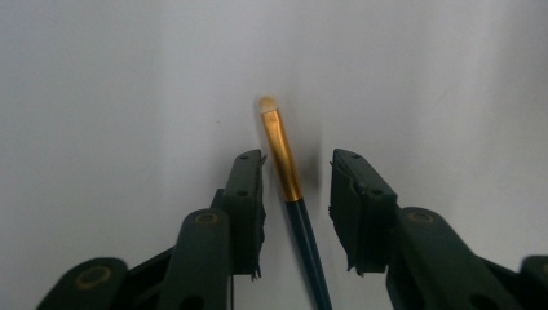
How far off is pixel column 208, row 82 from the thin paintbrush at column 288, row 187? approx 0.049 m
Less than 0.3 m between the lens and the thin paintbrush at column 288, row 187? yes
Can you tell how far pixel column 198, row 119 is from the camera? About 0.104 m.
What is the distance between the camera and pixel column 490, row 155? About 0.124 m.
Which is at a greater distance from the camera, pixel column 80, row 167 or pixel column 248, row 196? Pixel column 80, row 167 is more distant.
